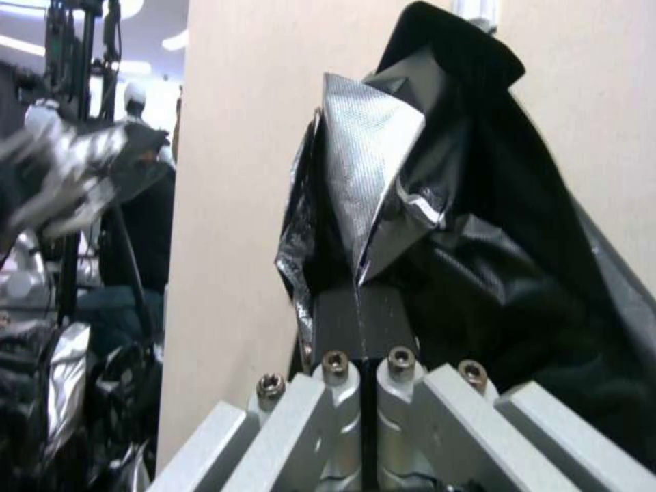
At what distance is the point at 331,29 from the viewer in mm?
445

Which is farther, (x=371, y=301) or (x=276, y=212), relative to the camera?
(x=276, y=212)

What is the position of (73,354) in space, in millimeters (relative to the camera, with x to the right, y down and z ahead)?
(-546, 168, 704)

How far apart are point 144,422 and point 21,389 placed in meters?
0.265

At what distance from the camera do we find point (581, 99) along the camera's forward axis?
0.279 metres

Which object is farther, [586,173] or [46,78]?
[46,78]

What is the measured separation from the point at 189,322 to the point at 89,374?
0.308 metres

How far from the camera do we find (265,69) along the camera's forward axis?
1.719 ft

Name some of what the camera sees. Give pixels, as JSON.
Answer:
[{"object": "trash bag", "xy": [372, 190]}]

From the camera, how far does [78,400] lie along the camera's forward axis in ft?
2.265

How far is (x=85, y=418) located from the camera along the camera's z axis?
0.712 m

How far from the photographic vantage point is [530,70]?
0.302 meters

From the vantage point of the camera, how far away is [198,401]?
2.015 ft

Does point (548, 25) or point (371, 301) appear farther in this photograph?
point (548, 25)

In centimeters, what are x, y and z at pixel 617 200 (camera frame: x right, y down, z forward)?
(23.2, -3.0, 26.4)

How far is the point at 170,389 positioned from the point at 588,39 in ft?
2.466

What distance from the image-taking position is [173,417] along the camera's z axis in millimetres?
664

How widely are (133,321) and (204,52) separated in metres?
0.709
